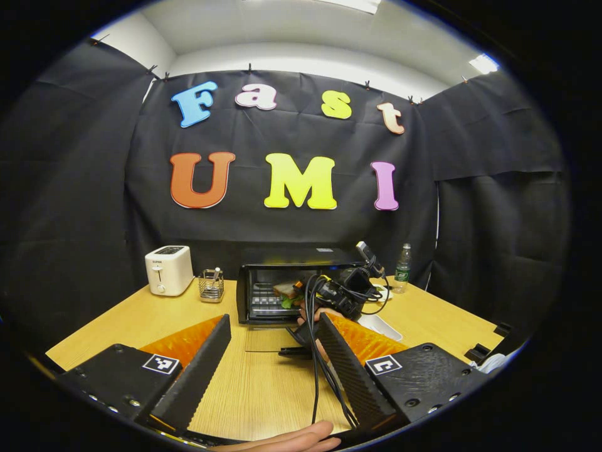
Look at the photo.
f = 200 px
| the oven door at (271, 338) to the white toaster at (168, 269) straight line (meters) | 0.391 |
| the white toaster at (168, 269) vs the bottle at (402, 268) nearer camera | white toaster |
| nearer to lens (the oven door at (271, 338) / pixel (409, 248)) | oven door at (271, 338) |
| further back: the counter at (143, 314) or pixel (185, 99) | pixel (185, 99) |
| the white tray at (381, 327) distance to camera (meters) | 0.410 |
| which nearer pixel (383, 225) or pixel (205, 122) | pixel (205, 122) |
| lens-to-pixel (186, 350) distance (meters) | 0.078 |
